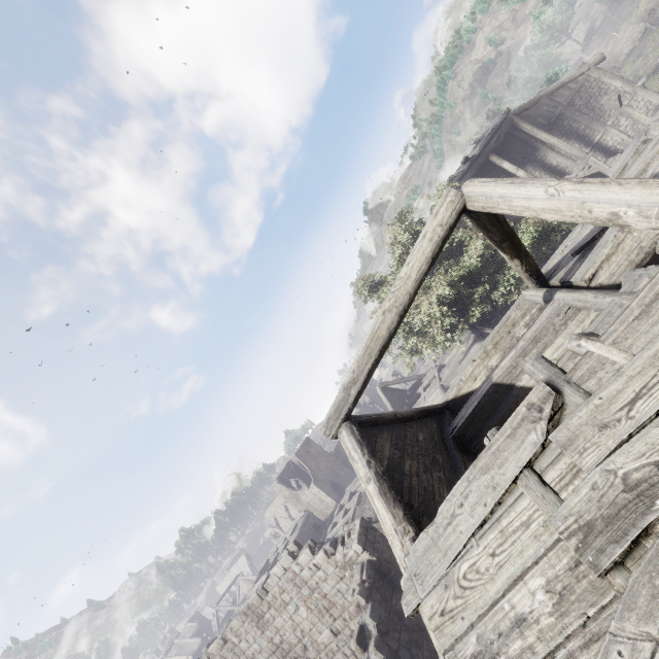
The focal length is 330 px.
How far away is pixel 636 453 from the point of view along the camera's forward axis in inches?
96.4

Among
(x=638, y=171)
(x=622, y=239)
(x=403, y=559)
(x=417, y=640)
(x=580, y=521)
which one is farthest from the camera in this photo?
(x=417, y=640)

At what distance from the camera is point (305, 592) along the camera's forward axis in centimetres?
1264

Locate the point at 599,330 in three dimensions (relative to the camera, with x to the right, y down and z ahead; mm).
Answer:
(4265, 8, 5199)

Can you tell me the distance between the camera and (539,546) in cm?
289

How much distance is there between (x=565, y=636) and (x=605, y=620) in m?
0.35

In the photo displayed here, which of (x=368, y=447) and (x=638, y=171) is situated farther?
(x=638, y=171)

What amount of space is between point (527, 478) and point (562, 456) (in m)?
0.37

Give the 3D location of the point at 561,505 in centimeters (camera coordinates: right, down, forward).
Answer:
(188, 142, 267)

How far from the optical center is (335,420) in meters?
6.56

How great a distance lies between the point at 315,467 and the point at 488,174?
1513 inches

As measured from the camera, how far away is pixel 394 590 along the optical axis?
11.1 meters

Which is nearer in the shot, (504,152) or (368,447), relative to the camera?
(368,447)

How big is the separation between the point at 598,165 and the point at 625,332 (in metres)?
22.9

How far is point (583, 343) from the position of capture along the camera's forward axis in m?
3.31

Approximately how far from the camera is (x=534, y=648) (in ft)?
8.68

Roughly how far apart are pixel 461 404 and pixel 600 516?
8128mm

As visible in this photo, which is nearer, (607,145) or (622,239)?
(622,239)

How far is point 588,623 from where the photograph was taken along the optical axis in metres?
2.44

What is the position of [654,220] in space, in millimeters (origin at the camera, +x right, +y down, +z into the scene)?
(2860, -956, 2900)

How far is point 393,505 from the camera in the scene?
4.72 meters

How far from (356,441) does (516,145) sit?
24814mm

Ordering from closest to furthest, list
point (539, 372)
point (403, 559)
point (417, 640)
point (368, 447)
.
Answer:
1. point (539, 372)
2. point (403, 559)
3. point (368, 447)
4. point (417, 640)
